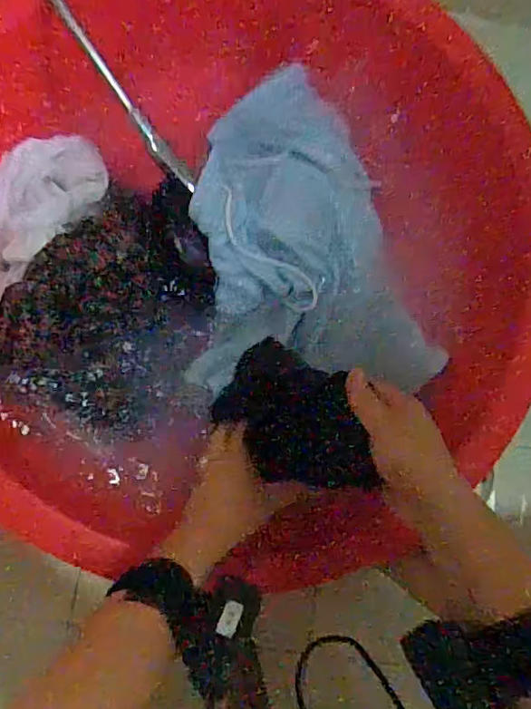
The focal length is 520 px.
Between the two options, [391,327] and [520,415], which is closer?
[520,415]

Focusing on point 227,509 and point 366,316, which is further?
point 366,316

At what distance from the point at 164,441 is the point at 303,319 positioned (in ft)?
0.739

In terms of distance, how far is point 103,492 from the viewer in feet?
1.867

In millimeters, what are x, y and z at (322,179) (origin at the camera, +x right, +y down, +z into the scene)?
(71, -220, 656)

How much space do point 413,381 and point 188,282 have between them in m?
0.297

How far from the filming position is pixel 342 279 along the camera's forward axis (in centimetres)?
66.0

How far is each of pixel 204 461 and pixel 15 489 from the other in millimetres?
197

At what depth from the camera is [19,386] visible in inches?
22.62

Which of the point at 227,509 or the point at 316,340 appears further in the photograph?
the point at 316,340

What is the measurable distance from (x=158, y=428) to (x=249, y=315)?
0.174 metres

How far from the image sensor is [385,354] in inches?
25.31

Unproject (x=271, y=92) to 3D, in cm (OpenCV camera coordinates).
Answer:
(0.7, -32.1, 64.4)

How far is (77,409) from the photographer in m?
0.592

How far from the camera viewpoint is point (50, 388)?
58.6 centimetres

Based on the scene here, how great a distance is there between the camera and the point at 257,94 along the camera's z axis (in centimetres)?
64.4

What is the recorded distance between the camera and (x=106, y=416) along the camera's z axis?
1.965ft

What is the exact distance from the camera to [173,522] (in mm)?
567

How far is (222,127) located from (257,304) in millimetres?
221

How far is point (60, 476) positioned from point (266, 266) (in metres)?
0.337

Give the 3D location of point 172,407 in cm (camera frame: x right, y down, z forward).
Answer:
(-10.8, 6.2, 61.1)
